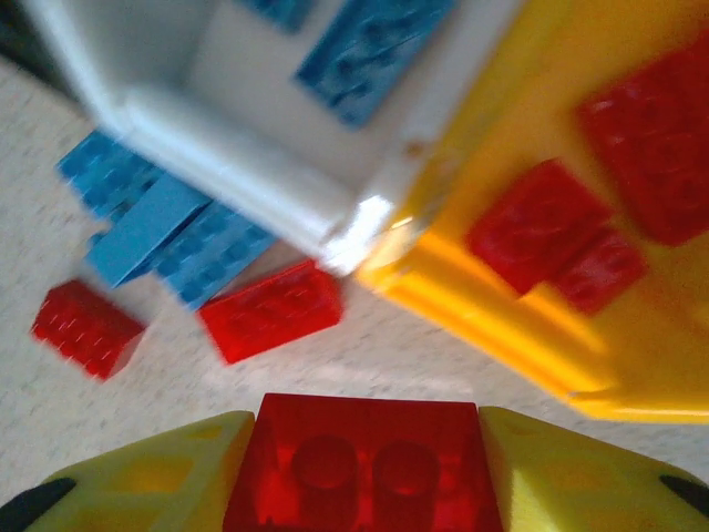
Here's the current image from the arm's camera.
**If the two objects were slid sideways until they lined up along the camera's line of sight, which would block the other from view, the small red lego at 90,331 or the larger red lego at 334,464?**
the larger red lego

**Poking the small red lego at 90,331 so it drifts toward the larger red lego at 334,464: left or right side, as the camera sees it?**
left

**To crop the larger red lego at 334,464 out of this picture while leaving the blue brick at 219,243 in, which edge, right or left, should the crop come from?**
right

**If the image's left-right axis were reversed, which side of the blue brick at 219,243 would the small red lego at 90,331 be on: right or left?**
right

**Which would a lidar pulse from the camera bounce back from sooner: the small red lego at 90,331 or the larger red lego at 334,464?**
the larger red lego

